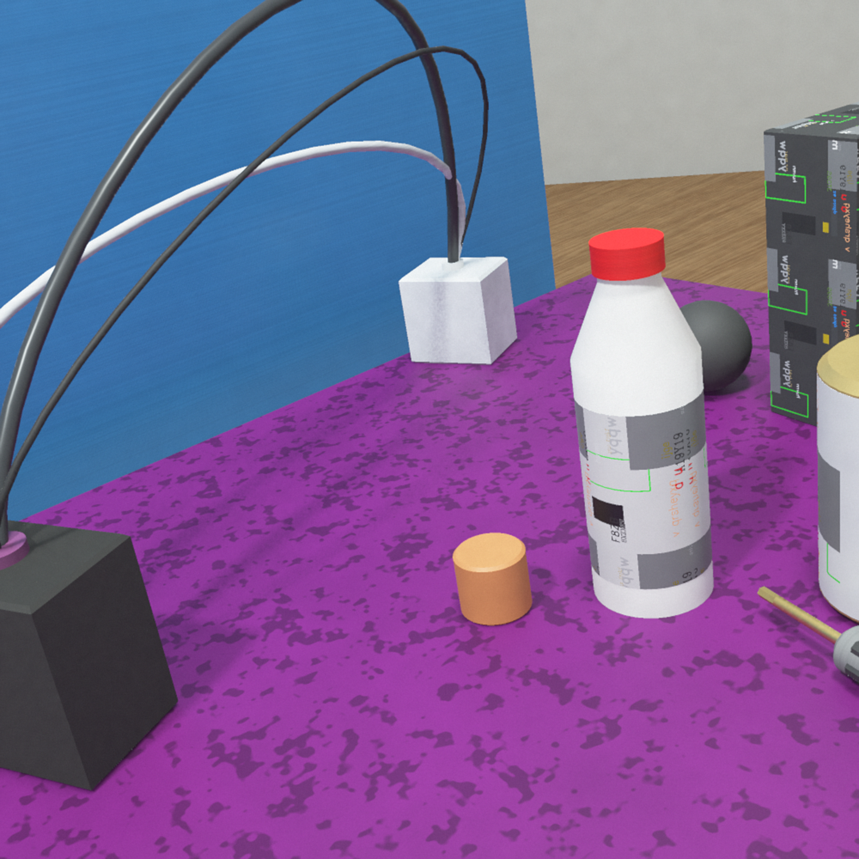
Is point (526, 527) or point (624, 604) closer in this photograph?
point (624, 604)

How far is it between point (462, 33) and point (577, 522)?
0.499 metres

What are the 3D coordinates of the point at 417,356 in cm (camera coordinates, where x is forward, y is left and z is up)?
(83.3, 0.9, 5.4)

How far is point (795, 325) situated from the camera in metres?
0.634

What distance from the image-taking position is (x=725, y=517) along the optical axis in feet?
1.872

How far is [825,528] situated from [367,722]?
207 millimetres

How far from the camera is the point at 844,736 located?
0.416 m

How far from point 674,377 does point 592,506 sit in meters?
0.073

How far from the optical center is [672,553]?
488 millimetres

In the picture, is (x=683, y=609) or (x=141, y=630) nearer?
(x=141, y=630)

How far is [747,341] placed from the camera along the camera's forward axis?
0.690m

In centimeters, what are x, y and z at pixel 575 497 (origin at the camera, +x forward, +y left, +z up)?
(61.3, -7.9, -3.7)

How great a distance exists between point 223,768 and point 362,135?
56.2cm

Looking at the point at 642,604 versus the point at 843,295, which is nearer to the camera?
the point at 642,604

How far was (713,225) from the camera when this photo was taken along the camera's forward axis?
329.5 cm

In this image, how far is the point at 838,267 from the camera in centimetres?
59.5

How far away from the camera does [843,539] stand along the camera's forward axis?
1.513 feet
